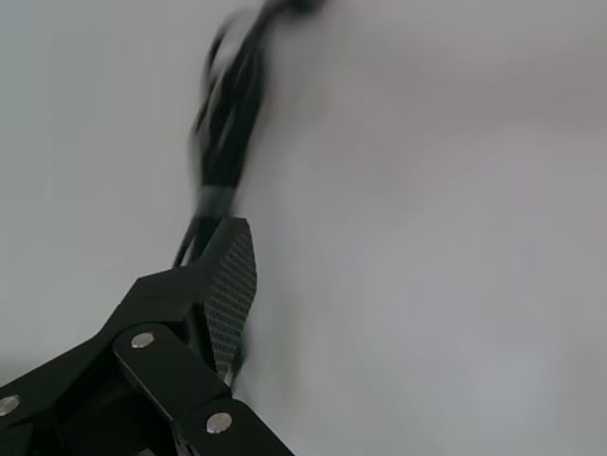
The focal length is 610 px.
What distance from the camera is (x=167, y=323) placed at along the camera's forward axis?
0.389 ft

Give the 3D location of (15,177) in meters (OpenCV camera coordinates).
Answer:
(-0.108, -0.020, 0.250)

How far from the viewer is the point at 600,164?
0.201 m

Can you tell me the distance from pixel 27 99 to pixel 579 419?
0.787ft

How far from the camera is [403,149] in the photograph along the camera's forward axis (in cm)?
21.6

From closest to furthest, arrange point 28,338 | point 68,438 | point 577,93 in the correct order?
point 68,438 → point 577,93 → point 28,338

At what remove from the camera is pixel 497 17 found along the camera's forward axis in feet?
0.664

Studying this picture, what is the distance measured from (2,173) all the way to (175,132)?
0.234 ft

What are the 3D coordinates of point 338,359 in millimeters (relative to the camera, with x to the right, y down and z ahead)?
(14, 49, 232)

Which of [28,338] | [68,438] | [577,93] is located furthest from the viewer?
[28,338]

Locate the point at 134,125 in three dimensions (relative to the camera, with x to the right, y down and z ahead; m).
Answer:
(-0.062, -0.039, 0.237)

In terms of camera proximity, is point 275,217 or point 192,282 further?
point 275,217

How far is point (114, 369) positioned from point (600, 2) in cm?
18.9

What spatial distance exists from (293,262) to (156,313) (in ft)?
0.370

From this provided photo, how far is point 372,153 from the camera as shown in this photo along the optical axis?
0.718 ft

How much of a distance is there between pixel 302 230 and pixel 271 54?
65 mm

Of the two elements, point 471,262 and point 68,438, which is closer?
point 68,438

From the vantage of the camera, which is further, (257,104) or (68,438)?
(257,104)

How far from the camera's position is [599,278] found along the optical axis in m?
0.206

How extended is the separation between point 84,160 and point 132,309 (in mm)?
137

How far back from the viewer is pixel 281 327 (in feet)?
0.772

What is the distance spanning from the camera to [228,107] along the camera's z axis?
0.746 ft

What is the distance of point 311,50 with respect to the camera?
21.9 cm
